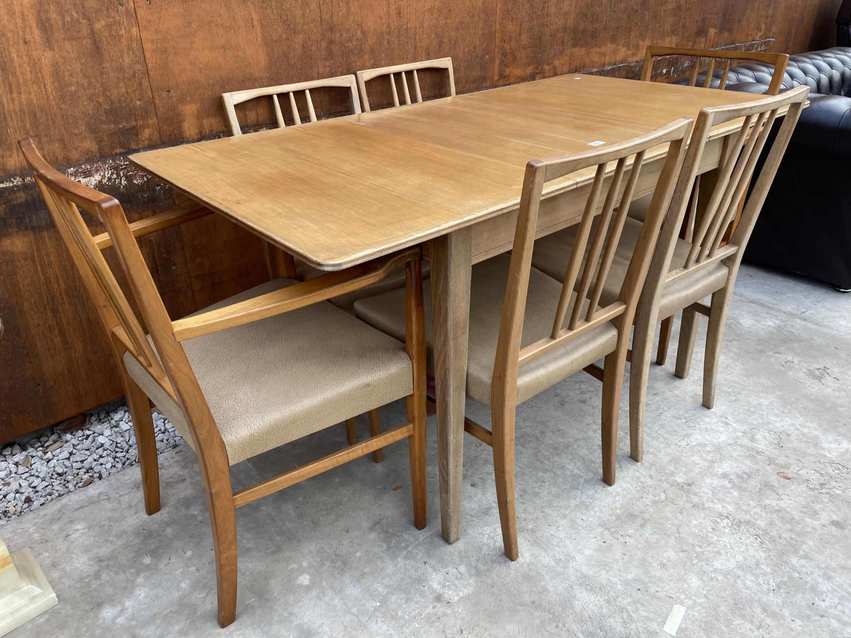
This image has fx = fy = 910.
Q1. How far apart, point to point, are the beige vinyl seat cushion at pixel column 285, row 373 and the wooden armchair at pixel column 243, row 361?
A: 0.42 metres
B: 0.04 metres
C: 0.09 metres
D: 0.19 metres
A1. C: 0.09 metres

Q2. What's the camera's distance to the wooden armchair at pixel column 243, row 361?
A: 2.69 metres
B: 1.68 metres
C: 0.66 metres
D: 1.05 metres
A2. B: 1.68 metres

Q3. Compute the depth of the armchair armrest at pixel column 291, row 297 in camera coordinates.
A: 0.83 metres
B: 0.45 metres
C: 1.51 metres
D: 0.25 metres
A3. C: 1.51 metres

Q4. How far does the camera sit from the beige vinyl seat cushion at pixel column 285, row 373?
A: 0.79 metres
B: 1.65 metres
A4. B: 1.65 metres

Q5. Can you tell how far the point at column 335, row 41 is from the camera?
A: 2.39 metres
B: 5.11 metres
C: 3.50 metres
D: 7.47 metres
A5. A: 2.39 metres

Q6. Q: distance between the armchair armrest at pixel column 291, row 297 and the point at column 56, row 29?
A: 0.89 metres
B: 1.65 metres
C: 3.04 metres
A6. A: 0.89 metres

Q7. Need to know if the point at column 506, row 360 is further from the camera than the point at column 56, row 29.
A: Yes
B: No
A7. B: No

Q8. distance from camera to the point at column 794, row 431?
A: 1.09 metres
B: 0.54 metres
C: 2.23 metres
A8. C: 2.23 metres

